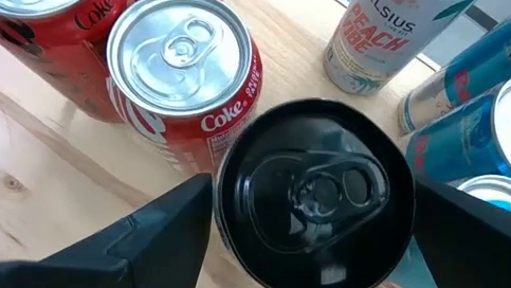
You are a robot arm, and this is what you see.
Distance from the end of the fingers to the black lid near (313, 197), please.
Around 1.6 cm to the black lid near (313, 197).
